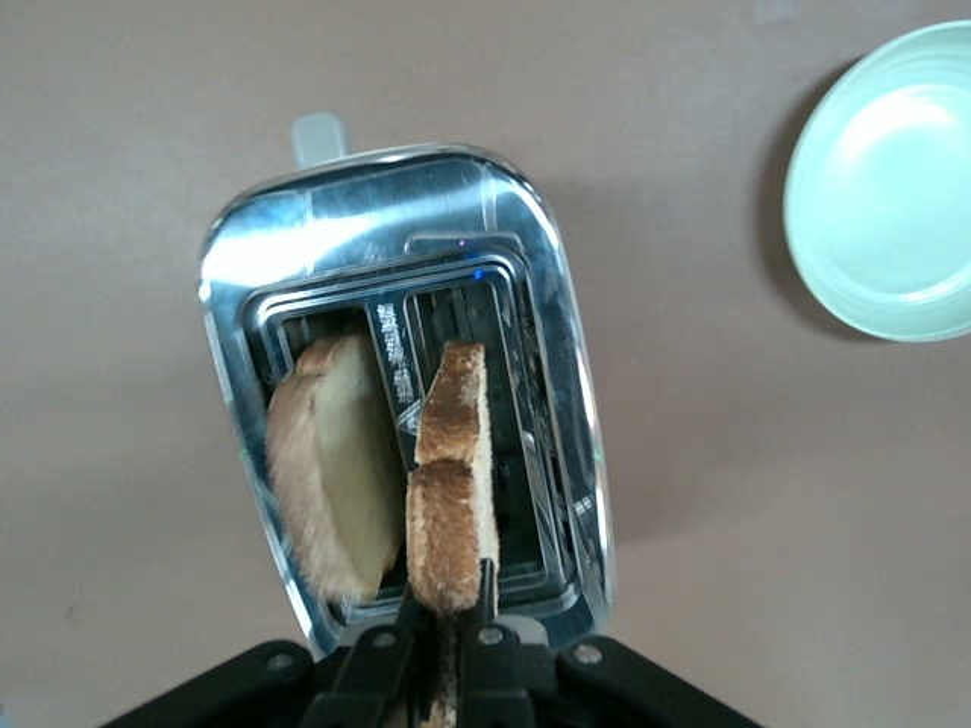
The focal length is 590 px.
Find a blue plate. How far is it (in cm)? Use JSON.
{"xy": [877, 185], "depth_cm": 39.5}
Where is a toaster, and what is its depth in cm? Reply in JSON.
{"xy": [427, 246], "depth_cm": 22.6}
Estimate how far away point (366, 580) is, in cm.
23.4
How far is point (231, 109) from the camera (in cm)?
38.3
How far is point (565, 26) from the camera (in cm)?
37.5
